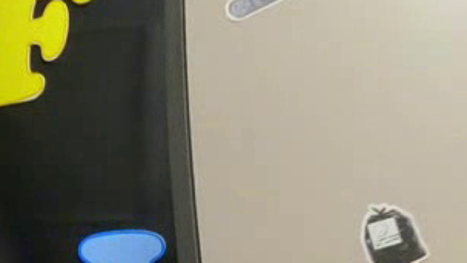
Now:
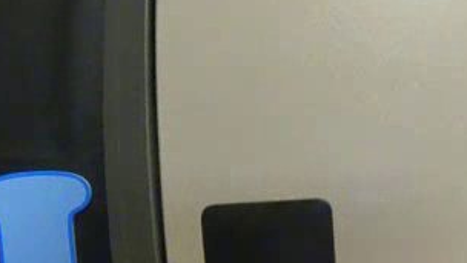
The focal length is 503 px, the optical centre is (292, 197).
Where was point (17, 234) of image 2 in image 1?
out of view
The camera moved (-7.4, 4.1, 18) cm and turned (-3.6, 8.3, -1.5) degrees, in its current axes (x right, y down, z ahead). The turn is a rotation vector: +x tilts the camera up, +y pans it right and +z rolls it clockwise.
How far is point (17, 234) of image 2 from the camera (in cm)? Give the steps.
Same point in image 1: out of view, so can't triangulate
Depth by eye ≈ 54.3 cm
